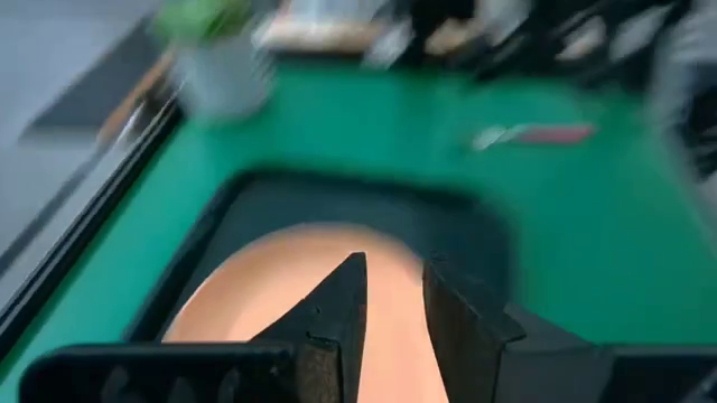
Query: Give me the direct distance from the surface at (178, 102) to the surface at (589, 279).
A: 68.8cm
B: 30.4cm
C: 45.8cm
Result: A
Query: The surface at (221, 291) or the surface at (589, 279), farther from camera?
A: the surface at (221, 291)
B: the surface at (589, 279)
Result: B
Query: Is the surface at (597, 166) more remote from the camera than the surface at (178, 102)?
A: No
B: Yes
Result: A
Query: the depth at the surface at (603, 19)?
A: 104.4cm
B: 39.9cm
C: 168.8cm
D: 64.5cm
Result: D
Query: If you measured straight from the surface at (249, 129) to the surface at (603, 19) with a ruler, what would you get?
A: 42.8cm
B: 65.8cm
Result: B
